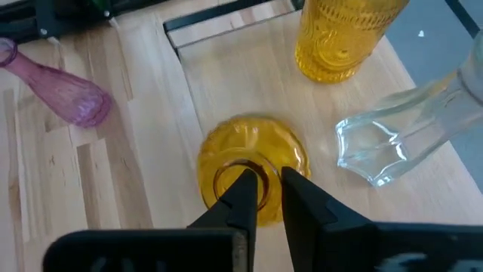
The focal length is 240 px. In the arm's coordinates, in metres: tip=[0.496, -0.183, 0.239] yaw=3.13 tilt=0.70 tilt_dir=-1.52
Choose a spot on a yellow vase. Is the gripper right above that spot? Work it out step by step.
Yellow vase: at (344, 25)
Where the gripper would land: (269, 177)
Offset right in the image ≈ 0.052 m
Offset up in the image ≈ 0.102 m
Image right, in the arm's axes = (cos(yaw), sin(yaw)) = (cos(3.13), sin(3.13)) = (-1.000, 0.012)
Image up, in the arm's axes = (-sin(yaw), cos(yaw)) = (-0.012, -1.000)
Move = offset right · image right + offset up · image up = 0.052 · (-1.000, 0.012) + 0.102 · (-0.012, -1.000) = (-0.053, -0.101) m
New position = tip + move = (0.496, -0.183) + (-0.053, -0.101) = (0.443, -0.284) m
Length of the move = √((-0.053)² + (-0.101)²) = 0.114 m
Lined up (within 0.02 m)? 0.114 ≥ 0.02, so no
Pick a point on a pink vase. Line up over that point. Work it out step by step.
Pink vase: at (74, 97)
Where the gripper would land: (269, 177)
Offset right in the image ≈ -0.262 m
Offset up in the image ≈ 0.143 m
Image right, in the arm's axes = (cos(yaw), sin(yaw)) = (cos(3.13), sin(3.13)) = (-1.000, 0.012)
Image up, in the arm's axes = (-sin(yaw), cos(yaw)) = (-0.012, -1.000)
Move = offset right · image right + offset up · image up = -0.262 · (-1.000, 0.012) + 0.143 · (-0.012, -1.000) = (0.260, -0.146) m
New position = tip + move = (0.496, -0.183) + (0.260, -0.146) = (0.756, -0.329) m
Length of the move = √(0.260² + (-0.146)²) = 0.298 m
Lined up before moving (within 0.02 m)? 0.298 ≥ 0.02, so no
